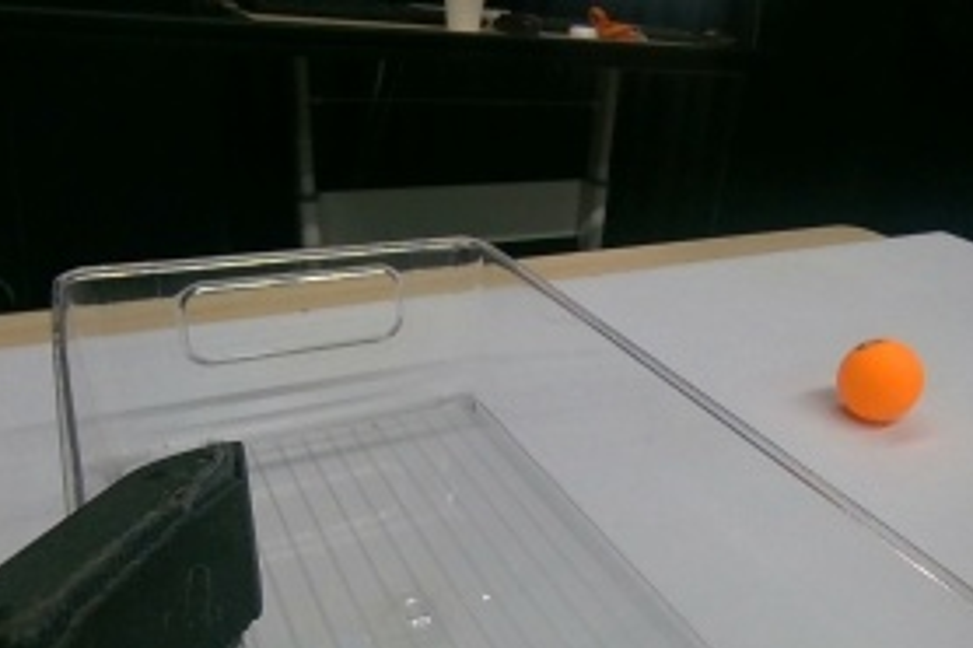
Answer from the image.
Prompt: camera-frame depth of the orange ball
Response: The depth of the orange ball is 36.8 cm.

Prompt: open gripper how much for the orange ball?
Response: Measured across, the orange ball comes to 3.9 cm.

